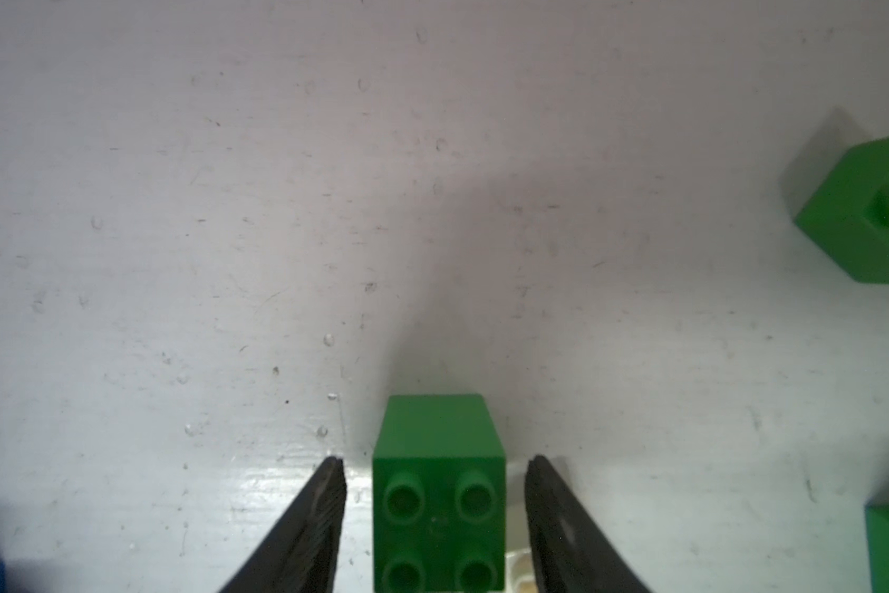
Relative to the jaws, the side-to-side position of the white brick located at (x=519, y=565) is 2.3 centimetres right.
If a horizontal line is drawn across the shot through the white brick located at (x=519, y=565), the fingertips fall above it.
